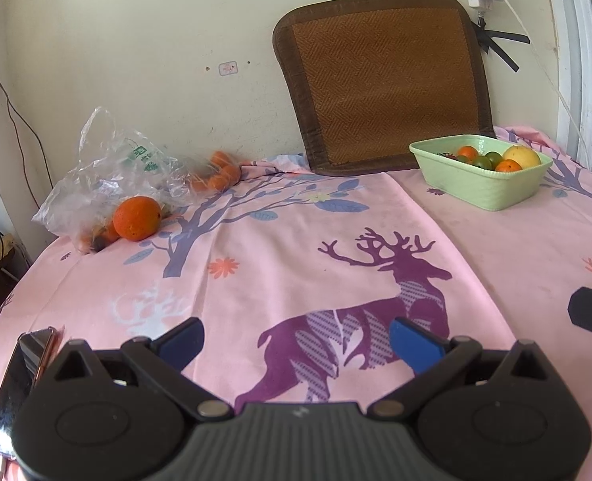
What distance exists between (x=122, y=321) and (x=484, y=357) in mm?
290

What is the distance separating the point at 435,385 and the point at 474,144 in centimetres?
48.4

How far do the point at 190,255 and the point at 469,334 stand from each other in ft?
0.95

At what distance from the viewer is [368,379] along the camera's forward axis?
0.543 ft

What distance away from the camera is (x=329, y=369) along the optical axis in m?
0.18

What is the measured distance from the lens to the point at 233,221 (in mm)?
382

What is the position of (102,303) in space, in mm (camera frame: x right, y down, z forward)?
(-218, 69, 276)

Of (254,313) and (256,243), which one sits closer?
(254,313)

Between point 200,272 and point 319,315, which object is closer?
point 319,315

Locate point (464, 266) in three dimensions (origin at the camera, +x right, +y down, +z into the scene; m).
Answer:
(0.144, 0.021, 0.224)

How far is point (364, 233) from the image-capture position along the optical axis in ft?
0.99

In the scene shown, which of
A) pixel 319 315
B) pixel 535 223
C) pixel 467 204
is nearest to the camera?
pixel 319 315

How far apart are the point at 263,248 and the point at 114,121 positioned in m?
0.36

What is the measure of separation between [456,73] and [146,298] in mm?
619

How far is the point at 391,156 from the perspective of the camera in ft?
1.59

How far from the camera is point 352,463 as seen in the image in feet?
0.13

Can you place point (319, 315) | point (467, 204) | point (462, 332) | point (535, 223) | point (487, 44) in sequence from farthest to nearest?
point (487, 44)
point (467, 204)
point (535, 223)
point (319, 315)
point (462, 332)

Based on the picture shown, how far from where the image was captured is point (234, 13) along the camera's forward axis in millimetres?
413

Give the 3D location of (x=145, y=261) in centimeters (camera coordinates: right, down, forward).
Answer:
(-18.8, 2.5, 33.5)

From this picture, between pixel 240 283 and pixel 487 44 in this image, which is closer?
pixel 240 283

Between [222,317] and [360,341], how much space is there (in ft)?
0.37

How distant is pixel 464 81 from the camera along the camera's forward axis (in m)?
0.44

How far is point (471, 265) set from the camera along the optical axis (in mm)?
228
